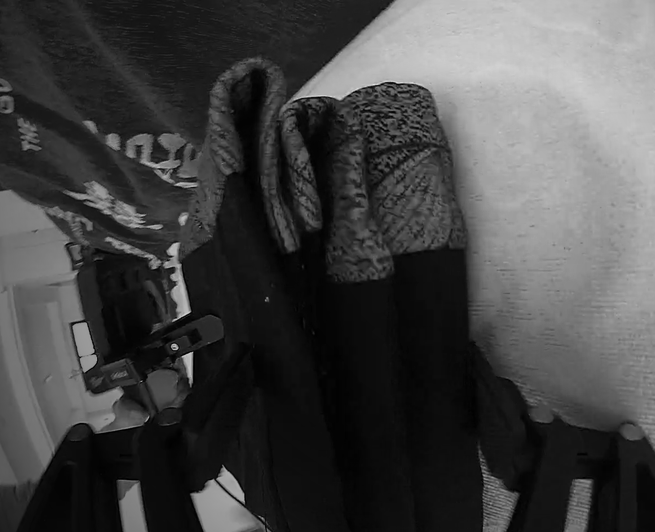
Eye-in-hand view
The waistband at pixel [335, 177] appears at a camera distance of 9.5 centimeters.
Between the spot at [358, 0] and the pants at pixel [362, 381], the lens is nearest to the pants at pixel [362, 381].
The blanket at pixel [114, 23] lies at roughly 11.4 centimeters from the camera.
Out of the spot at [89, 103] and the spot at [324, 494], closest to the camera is the spot at [324, 494].
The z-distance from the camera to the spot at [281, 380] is 10.0 centimeters.
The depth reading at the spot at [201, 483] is 6.6 centimeters.
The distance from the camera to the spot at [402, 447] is 9.2 centimeters.
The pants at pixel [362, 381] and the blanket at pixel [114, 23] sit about 19.8 centimeters from each other.
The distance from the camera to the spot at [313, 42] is 15.8 centimeters.
